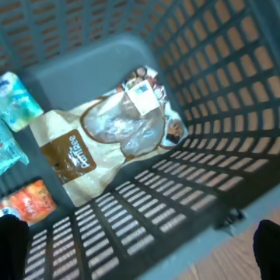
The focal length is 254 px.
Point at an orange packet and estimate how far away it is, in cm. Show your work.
Pixel: (26, 204)
Edge pixels: (16, 192), (33, 223)
Span in the image = √((33 − 16)² + (223 − 192)²) = 35 px
True span ≈ 5.2 cm
Distance from the camera = focal length × true span ÷ span in the image = 254 × 5.2 ÷ 35 = 37.7 cm
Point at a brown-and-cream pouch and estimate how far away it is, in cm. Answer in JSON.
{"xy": [99, 140], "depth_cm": 39.6}
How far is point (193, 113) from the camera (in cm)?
43.2
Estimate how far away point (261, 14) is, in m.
0.25
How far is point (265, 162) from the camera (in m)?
0.26
